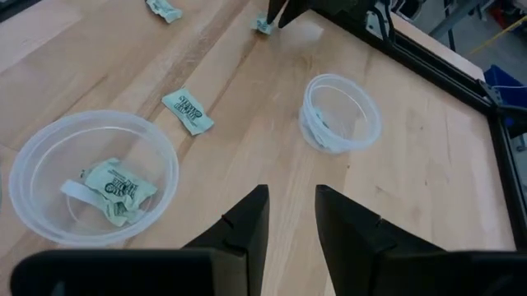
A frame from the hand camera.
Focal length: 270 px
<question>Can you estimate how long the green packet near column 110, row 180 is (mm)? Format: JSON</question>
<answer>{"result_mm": 50}</answer>
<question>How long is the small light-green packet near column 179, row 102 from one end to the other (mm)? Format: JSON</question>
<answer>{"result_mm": 59}</answer>
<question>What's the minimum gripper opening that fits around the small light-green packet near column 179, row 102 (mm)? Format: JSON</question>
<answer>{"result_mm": 30}</answer>
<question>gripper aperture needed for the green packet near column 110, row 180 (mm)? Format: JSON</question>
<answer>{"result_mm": 30}</answer>
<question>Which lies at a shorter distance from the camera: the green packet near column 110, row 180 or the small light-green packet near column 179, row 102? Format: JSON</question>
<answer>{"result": "green packet"}</answer>
